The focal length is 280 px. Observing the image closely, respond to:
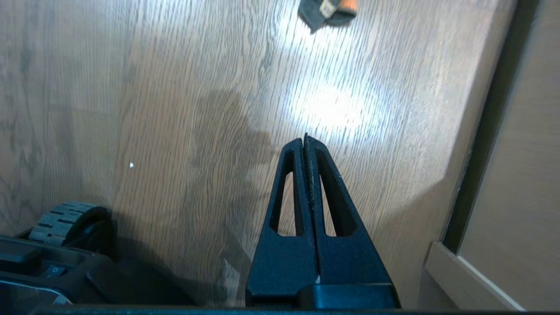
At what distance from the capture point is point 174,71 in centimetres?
49.0

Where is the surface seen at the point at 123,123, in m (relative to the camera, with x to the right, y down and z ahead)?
(-0.283, -0.059, 0.505)

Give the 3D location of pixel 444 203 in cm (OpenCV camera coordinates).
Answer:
(31.3, 9.1, 52.5)

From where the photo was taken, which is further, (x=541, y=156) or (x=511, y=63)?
(x=511, y=63)

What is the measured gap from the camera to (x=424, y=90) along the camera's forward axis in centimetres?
49.6

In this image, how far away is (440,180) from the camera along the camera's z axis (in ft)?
1.703

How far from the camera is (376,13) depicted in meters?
0.476

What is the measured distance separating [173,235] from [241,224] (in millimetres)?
134

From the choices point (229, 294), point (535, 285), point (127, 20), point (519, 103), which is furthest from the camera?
point (229, 294)

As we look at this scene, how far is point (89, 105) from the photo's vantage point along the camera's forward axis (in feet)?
1.638

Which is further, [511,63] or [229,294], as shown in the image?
[229,294]

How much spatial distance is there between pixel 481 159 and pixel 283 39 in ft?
1.292

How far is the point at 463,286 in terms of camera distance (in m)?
0.427

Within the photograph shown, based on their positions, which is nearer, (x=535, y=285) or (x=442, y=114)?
(x=535, y=285)

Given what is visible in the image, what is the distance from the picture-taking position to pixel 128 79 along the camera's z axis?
49.3 cm

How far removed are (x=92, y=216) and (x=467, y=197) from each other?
0.642m

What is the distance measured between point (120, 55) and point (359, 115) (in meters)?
0.434

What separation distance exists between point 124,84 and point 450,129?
23.30 inches

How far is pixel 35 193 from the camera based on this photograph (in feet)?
1.725

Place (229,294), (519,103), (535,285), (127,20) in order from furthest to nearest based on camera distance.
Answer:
(229,294) > (127,20) > (519,103) > (535,285)

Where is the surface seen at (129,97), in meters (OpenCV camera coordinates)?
(-0.268, -0.105, 0.498)

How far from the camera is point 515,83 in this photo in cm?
43.1

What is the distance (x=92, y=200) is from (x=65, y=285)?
0.276 m
